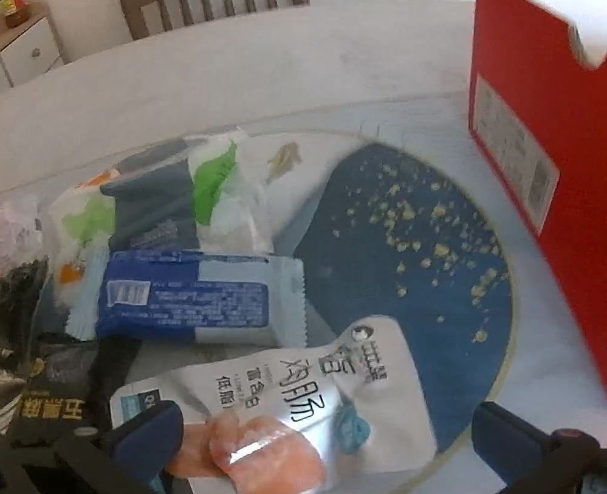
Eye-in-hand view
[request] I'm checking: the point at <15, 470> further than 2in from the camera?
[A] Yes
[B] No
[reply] A
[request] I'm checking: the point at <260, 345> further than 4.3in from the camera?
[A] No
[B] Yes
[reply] B
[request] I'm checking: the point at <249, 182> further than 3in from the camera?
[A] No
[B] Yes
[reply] B
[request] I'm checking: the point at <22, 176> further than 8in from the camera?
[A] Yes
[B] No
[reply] A
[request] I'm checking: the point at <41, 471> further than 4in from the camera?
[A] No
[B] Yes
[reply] A
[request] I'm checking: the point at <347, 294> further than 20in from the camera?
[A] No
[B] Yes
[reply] A
